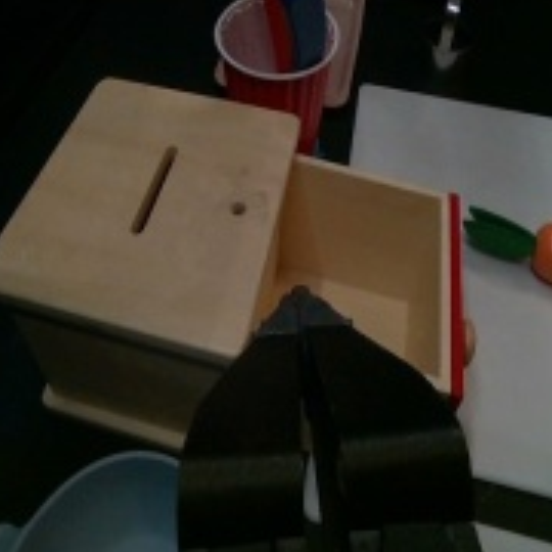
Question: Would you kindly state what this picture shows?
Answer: The picture shows a black gripper in front of a wooden box with an open drawer, surrounded by a red cup, a blue bowl and a white board bearing a green and orange object.

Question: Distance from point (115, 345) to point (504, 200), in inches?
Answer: 14 inches

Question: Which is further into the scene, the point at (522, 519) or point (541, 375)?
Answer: point (541, 375)

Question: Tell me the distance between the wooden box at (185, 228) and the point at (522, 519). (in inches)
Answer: 10 inches

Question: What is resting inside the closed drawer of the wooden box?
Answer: The drawer is not closed; it is pulled open, and no object is plainly visible inside it.

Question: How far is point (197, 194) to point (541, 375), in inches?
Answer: 10 inches

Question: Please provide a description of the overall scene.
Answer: A wooden box with a slot and a small round hole in its top stands on a dark surface, with its red-fronted drawer pulled open and a black gripper positioned in front of it. Behind the box is a red cup with a white rim holding red and blue items, and part of a blue bowl is visible at the lower left. To the right, a green and orange object resembling a toy carrot lies on a white board.

